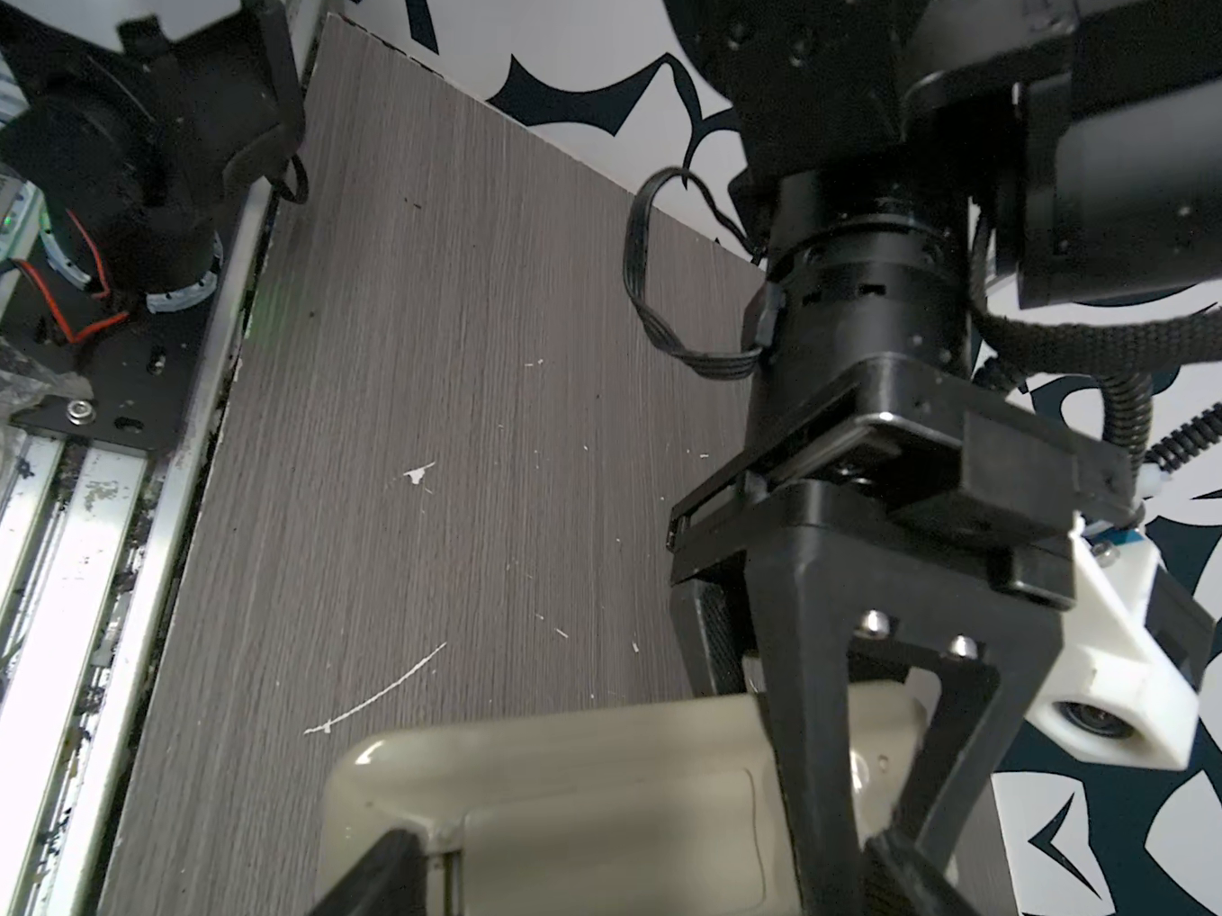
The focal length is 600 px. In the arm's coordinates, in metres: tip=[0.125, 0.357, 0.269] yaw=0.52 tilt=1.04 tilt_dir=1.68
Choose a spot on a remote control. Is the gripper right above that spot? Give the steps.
Remote control: pixel (595, 809)
Going straight down, the gripper lands at: (591, 858)
Offset right in the image ≈ 0.000 m
Offset up in the image ≈ 0.007 m
Image right, in the arm's axes = (cos(yaw), sin(yaw)) = (cos(0.52), sin(0.52)) = (0.868, 0.497)
Image up, in the arm's axes = (-sin(yaw), cos(yaw)) = (-0.497, 0.868)
Move = offset right × image right + offset up × image up = 0.000 × (0.868, 0.497) + 0.007 × (-0.497, 0.868) = (-0.003, 0.006) m
Goal = tip + move = (0.125, 0.357) + (-0.003, 0.006) = (0.122, 0.363) m
Distance to move = √((-0.003)² + 0.006²) = 0.007 m
Lined up (within 0.02 m)? 0.007 < 0.02, so yes
